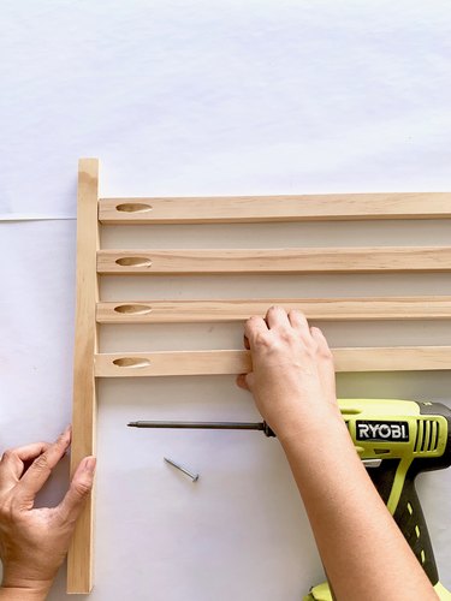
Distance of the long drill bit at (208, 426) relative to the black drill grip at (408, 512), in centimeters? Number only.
20.0
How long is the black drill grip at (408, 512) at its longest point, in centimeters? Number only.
12.2
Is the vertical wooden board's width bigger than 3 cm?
No
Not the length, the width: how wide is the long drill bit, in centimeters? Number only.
0.7
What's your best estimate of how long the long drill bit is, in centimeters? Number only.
13.5
